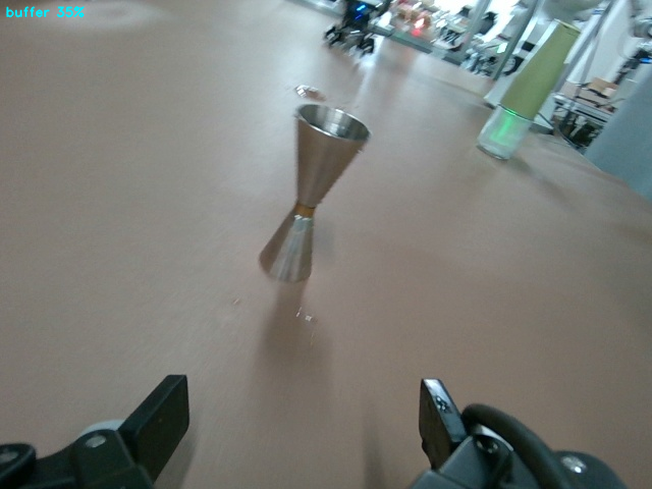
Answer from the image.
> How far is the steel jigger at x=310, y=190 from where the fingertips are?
135 mm in a straight line.
